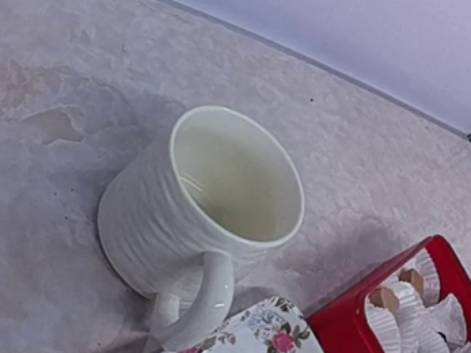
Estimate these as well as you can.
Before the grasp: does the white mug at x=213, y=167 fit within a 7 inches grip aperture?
Yes

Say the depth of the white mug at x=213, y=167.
30.1 centimetres

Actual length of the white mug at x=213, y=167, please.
12.1 centimetres

